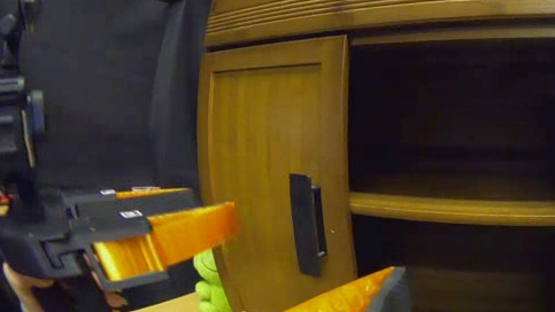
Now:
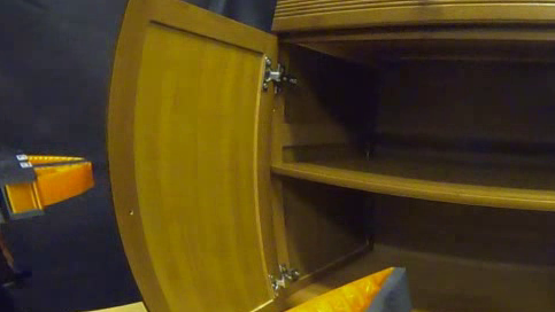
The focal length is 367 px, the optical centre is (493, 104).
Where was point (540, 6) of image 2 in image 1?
[453, 1]
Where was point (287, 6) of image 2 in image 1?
[217, 21]
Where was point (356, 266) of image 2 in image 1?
[316, 280]
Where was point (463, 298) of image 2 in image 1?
[421, 311]
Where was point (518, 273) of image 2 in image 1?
[481, 282]
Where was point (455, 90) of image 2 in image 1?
[401, 95]
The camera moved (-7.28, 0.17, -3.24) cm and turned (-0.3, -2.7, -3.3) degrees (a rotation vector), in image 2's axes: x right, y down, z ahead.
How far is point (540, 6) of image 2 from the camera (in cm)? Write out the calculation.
Same point in image 1: (453, 1)
Lens distortion: too large to triangulate
Depth by eye ≈ 41.2 cm
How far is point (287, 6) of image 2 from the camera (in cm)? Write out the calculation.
Same point in image 1: (217, 21)
Lens distortion: too large to triangulate
Depth by eye ≈ 47.1 cm
